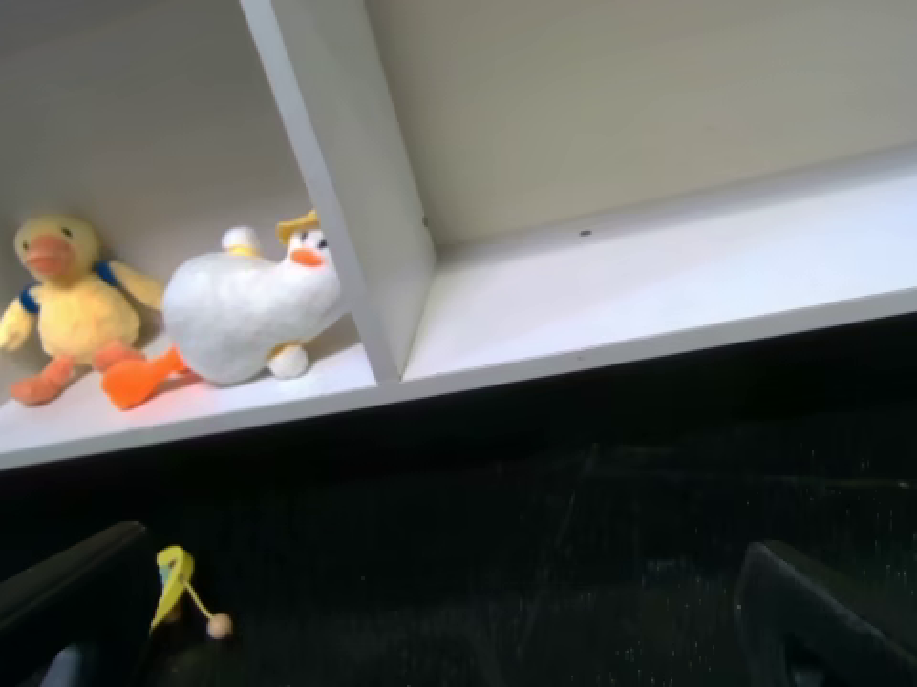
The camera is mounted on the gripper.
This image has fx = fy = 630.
Seen from the reverse side of a transparent slide of this photo, which side of the yellow plush duck near 79,306 is the white plush duck near 249,306 on: left or right? left
If this photo is mirrored horizontally, which side of the white plush duck near 249,306 will the yellow plush duck near 79,306 be on, left or right? right
